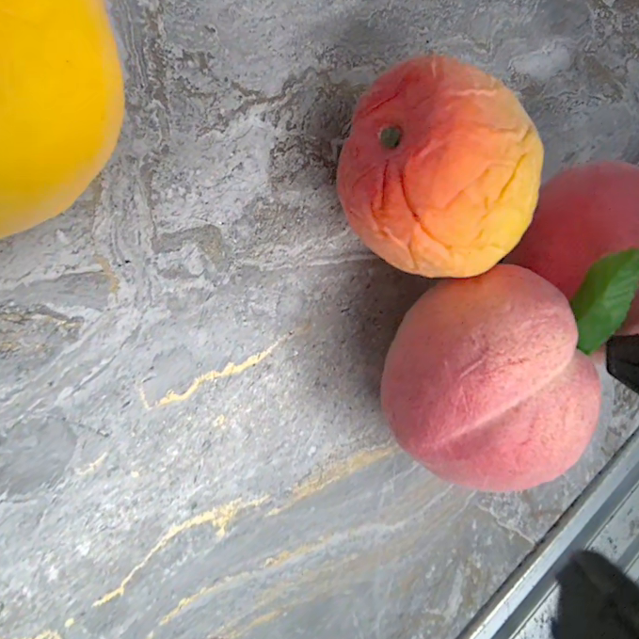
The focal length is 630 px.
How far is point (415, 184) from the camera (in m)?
0.200
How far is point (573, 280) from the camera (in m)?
0.229
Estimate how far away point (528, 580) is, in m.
0.293
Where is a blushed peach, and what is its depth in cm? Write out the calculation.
Location: (488, 387)
Edges: (389, 426), (576, 347)
Size in pixels = √((576 - 389)² + (426 - 347)²) = 203 px
Actual size ≈ 6.6 cm
Distance from the camera = focal length × actual size / size in pixels = 630 × 6.6 / 203 = 20.5 cm
